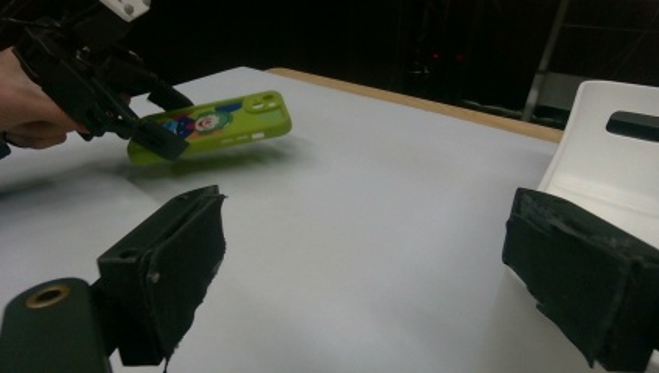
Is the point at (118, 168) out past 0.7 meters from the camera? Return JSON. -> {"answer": false}
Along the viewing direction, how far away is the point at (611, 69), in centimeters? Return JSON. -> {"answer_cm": 140.6}
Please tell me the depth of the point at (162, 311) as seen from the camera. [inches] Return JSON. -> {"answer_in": 2.5}
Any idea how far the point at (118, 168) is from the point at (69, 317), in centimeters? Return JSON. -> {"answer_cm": 35.0}
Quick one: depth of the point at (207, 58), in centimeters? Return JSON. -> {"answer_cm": 129.6}
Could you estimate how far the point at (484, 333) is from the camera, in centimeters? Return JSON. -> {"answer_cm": 19.3}
